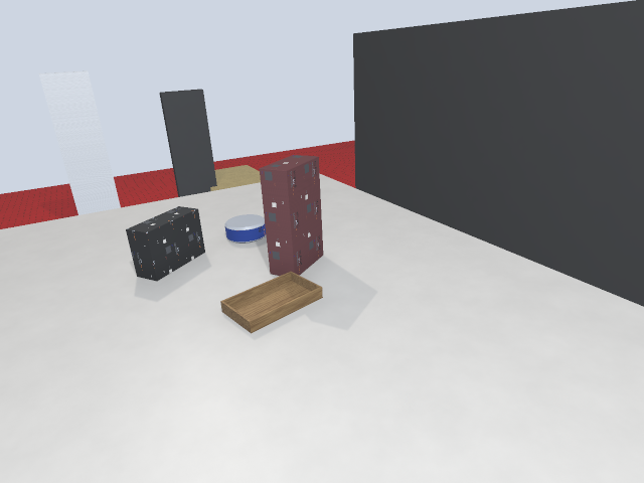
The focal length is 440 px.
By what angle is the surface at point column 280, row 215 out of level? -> 90 degrees.
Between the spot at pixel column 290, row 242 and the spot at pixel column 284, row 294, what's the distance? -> 8.6 centimetres.
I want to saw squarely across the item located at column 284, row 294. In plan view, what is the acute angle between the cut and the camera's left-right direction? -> 49 degrees.
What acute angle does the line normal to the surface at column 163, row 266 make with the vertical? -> 90 degrees.
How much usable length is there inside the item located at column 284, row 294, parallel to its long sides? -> 12.7 centimetres.
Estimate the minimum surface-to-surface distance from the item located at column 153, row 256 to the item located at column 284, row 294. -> 17.2 centimetres.
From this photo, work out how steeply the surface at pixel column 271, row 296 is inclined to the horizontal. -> 1 degree.
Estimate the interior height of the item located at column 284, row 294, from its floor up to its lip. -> 1.6 centimetres.
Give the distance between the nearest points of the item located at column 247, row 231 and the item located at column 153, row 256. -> 6.1 centimetres.
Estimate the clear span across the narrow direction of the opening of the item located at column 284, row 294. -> 7.2 centimetres.
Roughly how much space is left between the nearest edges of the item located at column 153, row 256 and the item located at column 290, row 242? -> 17.0 centimetres.
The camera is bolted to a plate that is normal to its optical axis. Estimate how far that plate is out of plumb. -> 23 degrees.
